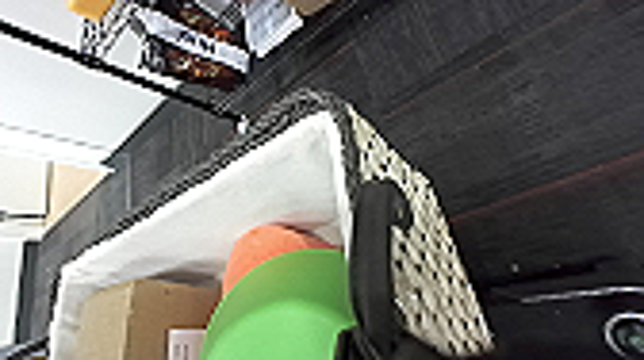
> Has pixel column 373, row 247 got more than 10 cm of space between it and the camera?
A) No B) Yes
B
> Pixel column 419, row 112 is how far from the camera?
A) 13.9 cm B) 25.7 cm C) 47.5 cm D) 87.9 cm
D
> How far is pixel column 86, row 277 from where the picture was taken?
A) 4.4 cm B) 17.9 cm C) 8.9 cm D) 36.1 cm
D
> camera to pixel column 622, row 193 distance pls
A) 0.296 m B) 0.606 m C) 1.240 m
B
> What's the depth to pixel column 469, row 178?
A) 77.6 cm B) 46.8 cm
A
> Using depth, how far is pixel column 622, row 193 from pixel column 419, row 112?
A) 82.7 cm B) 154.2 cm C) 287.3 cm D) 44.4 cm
D
